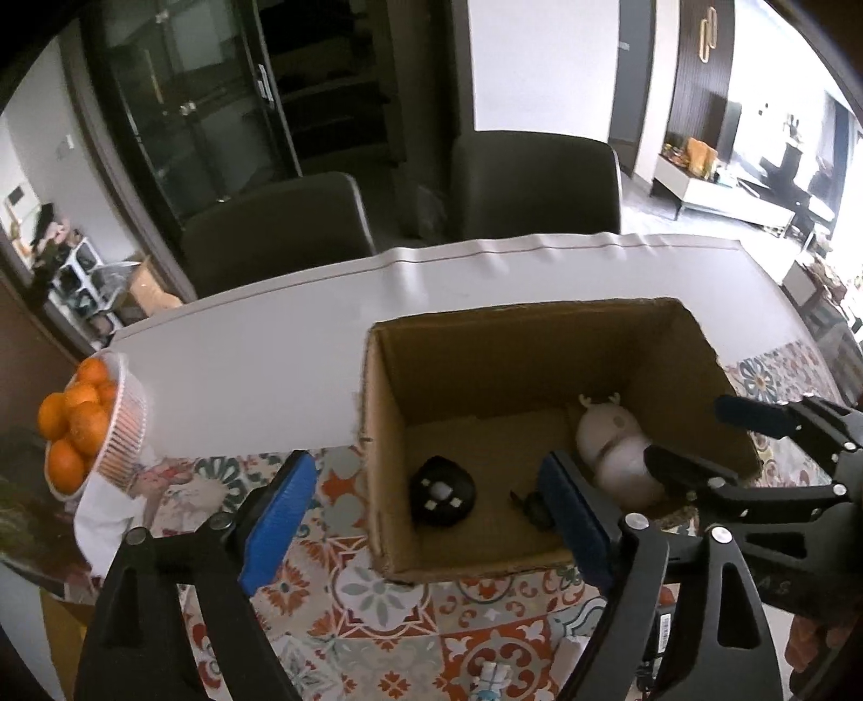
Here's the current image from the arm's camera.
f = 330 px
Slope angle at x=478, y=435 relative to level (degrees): 4 deg
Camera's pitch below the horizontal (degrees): 53 deg
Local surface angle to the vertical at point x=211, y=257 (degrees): 25 deg
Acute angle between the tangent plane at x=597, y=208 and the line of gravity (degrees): 23 deg
